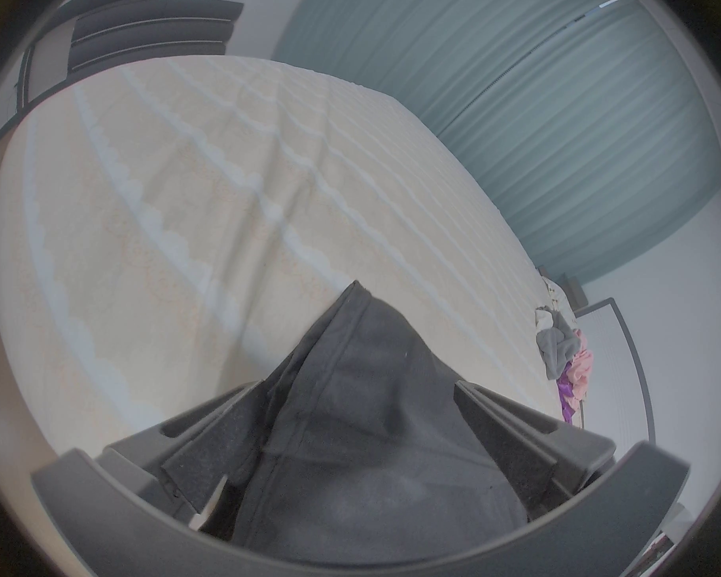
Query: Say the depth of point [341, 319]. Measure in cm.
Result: Point [341, 319] is at a depth of 14.2 cm.
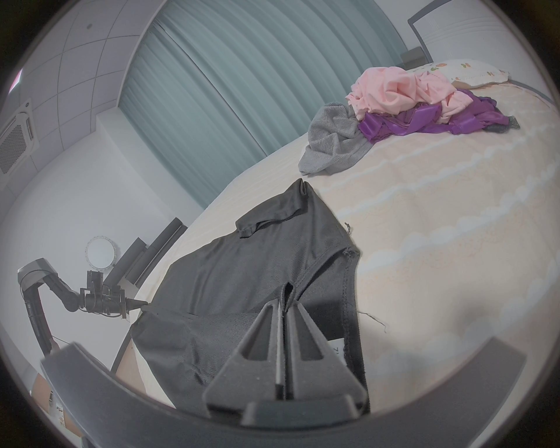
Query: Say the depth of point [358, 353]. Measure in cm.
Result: Point [358, 353] is at a depth of 6.9 cm.
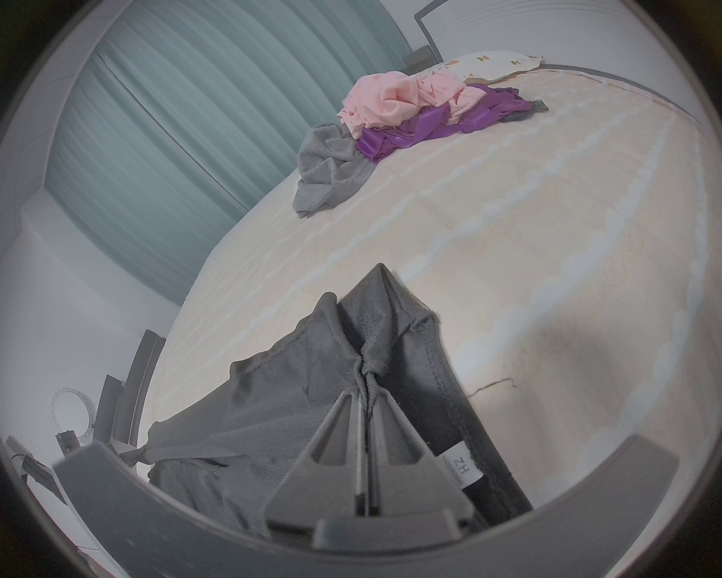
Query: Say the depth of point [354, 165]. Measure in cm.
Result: Point [354, 165] is at a depth of 29.9 cm.
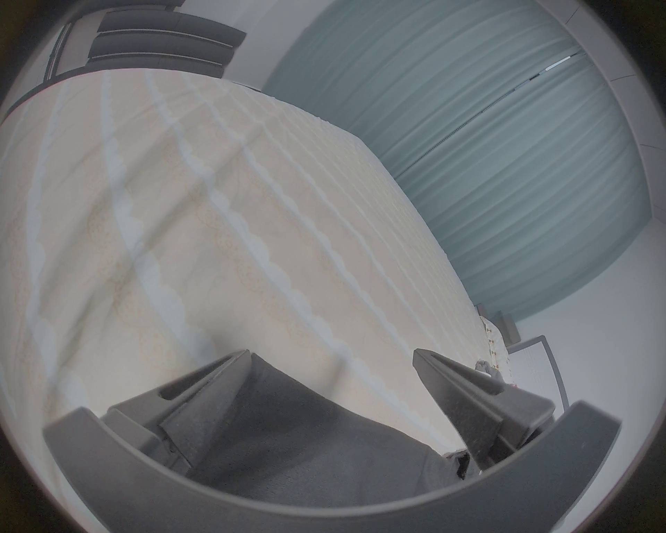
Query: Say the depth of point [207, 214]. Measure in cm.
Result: Point [207, 214] is at a depth of 12.2 cm.
